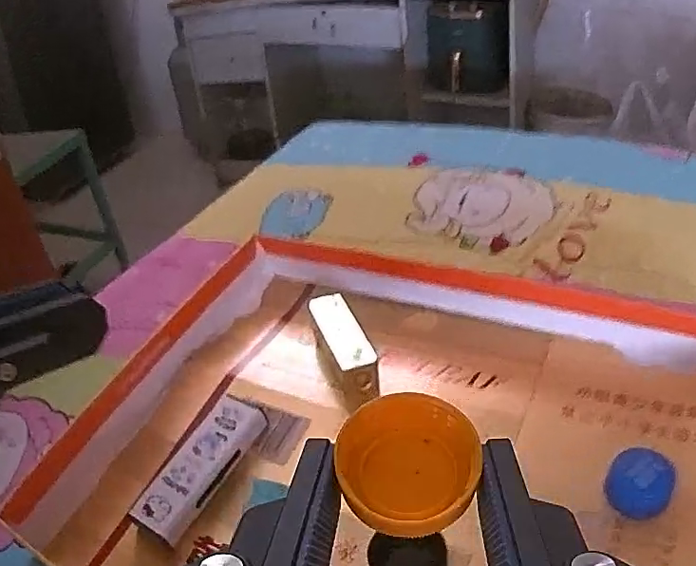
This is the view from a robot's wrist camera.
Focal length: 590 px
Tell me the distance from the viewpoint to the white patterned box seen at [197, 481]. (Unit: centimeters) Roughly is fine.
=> 24 centimeters
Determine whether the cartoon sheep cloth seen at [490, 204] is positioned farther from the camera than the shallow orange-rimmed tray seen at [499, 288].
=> yep
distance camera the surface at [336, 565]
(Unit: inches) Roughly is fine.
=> 8 inches
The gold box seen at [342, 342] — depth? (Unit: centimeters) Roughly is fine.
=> 29 centimeters
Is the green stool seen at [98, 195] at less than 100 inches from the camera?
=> yep
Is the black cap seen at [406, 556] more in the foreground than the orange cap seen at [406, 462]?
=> nope
